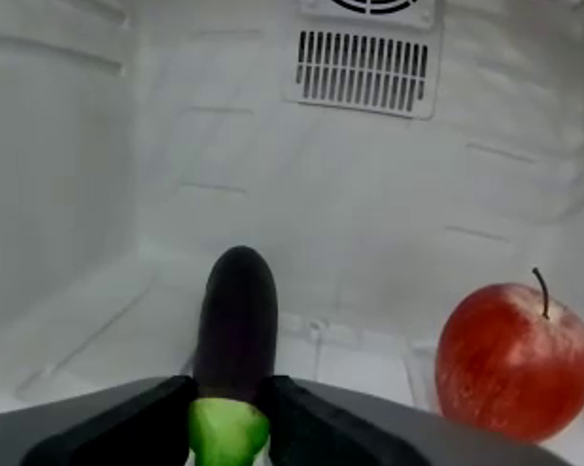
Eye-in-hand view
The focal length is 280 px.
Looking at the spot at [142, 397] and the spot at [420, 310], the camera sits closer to the spot at [142, 397].
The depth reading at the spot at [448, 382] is 4.7 inches.
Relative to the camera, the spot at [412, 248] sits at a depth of 8.2 inches.
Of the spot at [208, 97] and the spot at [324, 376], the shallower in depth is the spot at [324, 376].
